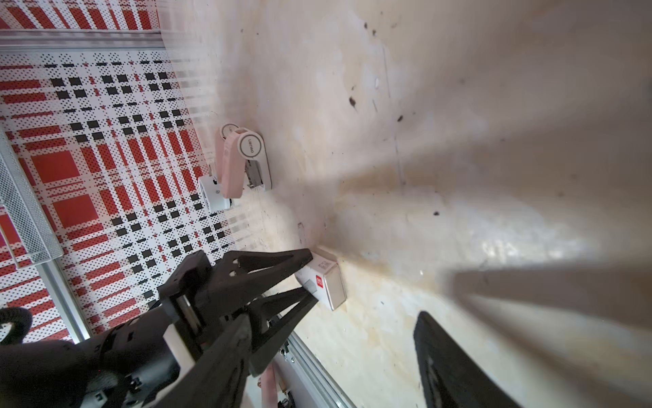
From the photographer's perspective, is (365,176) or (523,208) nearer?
(523,208)

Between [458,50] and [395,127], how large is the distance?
3.2 centimetres

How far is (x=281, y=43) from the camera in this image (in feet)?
0.480

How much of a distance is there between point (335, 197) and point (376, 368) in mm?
132

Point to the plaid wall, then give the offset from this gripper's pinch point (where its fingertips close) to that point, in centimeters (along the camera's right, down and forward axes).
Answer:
(88, 141), offset (-67.5, -20.0, 54.0)

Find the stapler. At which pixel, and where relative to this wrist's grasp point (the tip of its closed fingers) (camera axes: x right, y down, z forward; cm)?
(243, 159), offset (-8.5, -8.8, 13.2)

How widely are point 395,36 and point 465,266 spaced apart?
8.5 centimetres

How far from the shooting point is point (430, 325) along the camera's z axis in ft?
0.268

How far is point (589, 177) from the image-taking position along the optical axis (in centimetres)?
5.4

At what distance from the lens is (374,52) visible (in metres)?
0.092

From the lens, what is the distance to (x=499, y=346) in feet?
0.285

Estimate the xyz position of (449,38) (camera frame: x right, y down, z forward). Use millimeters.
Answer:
(36, -45, 69)

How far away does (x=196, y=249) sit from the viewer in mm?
765

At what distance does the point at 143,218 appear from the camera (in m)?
0.694

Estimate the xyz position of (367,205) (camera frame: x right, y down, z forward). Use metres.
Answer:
(0.020, 0.003, 0.126)

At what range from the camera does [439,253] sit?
0.316 ft

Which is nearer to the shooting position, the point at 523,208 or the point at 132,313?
the point at 523,208

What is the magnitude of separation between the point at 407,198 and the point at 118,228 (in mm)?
864

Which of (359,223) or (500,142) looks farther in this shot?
(359,223)
